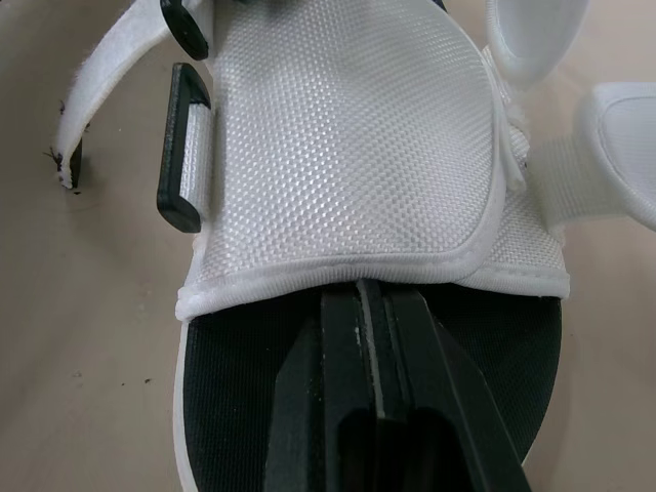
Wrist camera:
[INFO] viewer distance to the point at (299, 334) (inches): 3.2
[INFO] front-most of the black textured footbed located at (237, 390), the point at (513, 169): black textured footbed located at (237, 390)
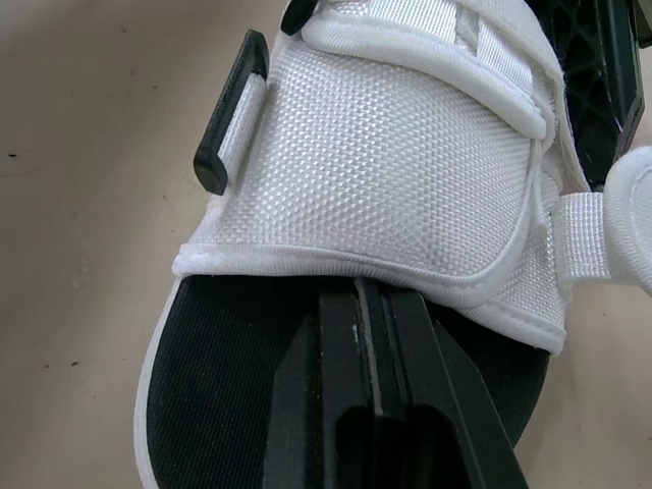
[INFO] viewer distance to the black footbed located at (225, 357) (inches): 3.4
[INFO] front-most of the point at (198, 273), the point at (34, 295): point at (198, 273)
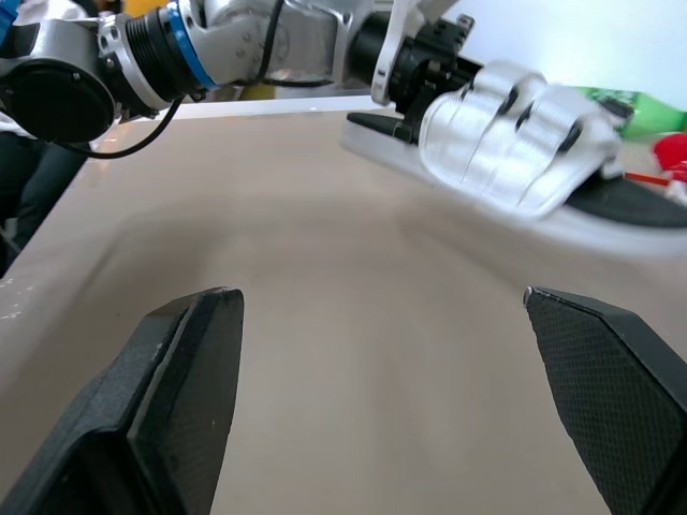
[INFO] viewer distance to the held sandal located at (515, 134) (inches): 8.6
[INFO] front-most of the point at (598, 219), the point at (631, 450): point at (631, 450)
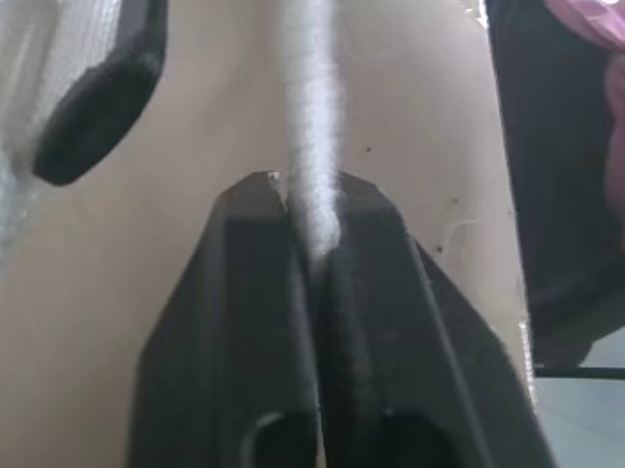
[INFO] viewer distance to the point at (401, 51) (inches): 9.9
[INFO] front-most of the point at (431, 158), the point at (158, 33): point at (158, 33)
